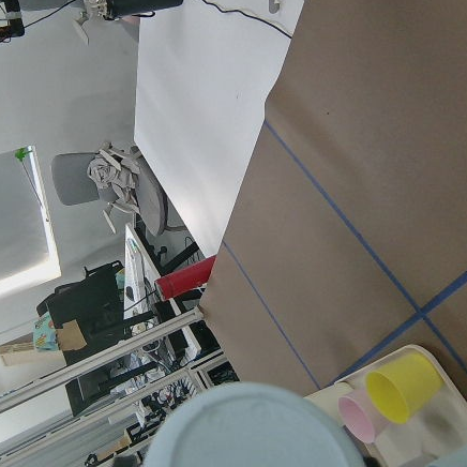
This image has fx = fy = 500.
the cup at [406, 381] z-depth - 65 centimetres
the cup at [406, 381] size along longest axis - 10 centimetres
